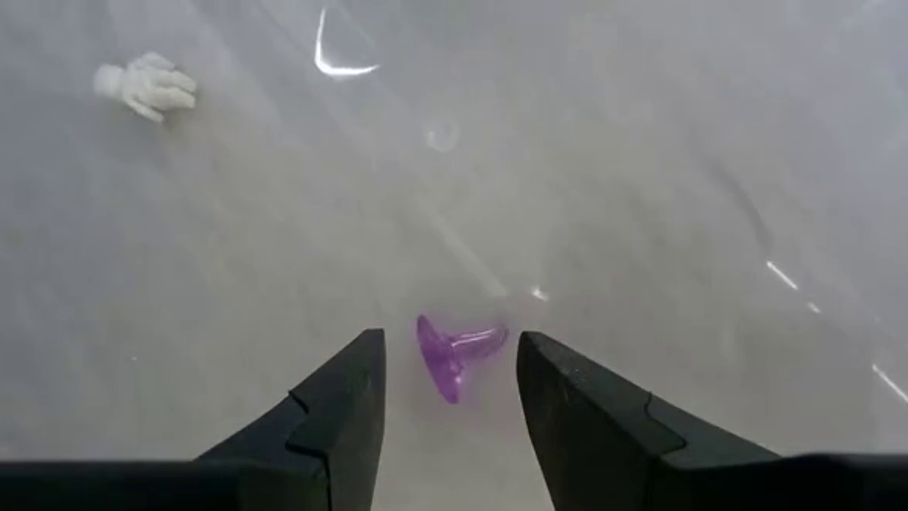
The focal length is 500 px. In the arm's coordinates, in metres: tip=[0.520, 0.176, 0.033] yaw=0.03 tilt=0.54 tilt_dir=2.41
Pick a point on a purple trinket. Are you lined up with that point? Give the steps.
Purple trinket: at (456, 353)
Spot straight below the gripper: (496, 347)
Error right in the image ≈ -0.011 m
Error up in the image ≈ -0.002 m
Image right, in the arm's axes = (cos(yaw), sin(yaw)) = (cos(0.03), sin(0.03)) = (1.000, 0.030)
Image up, in the arm's axes = (-sin(yaw), cos(yaw)) = (-0.030, 1.000)
Move = error right × image right + error up × image up = -0.011 × (1.000, 0.030) + (-0.002) × (-0.030, 1.000) = (-0.011, -0.002) m
New position = tip + move = (0.520, 0.176) + (-0.011, -0.002) = (0.509, 0.174) m
Length of the move = √((-0.011)² + (-0.002)²) = 0.011 m
Lined up (within 0.02 m)? 0.011 < 0.02, so yes
